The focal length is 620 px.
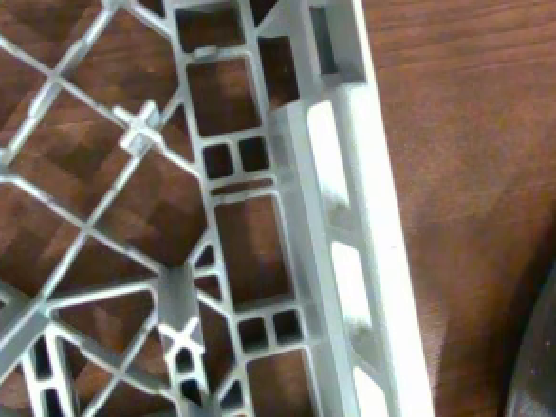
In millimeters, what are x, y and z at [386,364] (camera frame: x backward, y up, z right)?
(-162, -41, 29)

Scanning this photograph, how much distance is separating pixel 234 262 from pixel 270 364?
4.4cm

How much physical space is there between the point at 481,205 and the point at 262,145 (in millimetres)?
101

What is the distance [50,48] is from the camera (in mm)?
234

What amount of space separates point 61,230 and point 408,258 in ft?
0.464

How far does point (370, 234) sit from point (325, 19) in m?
0.057

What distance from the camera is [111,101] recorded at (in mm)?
237

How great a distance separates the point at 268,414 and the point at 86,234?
104 mm

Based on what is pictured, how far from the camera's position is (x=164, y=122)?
0.231 metres

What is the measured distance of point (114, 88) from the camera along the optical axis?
0.779 ft

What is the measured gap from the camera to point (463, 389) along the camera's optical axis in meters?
0.270

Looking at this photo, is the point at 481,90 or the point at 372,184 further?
the point at 481,90

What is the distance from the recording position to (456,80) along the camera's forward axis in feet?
0.858

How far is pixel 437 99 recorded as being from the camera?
261 mm

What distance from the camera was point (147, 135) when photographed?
0.206 meters

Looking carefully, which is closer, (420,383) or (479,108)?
(420,383)

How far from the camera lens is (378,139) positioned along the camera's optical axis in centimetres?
15.2

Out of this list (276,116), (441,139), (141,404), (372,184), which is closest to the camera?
(372,184)

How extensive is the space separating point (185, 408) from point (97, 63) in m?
0.135

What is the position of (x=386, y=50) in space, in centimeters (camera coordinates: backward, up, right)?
(-25.6, 6.6, 4.5)

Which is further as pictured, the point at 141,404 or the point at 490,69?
the point at 490,69

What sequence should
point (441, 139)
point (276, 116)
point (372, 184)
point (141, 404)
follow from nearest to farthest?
point (372, 184) → point (276, 116) → point (141, 404) → point (441, 139)

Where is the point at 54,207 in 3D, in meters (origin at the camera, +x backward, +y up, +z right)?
(-0.216, 0.000, -0.078)
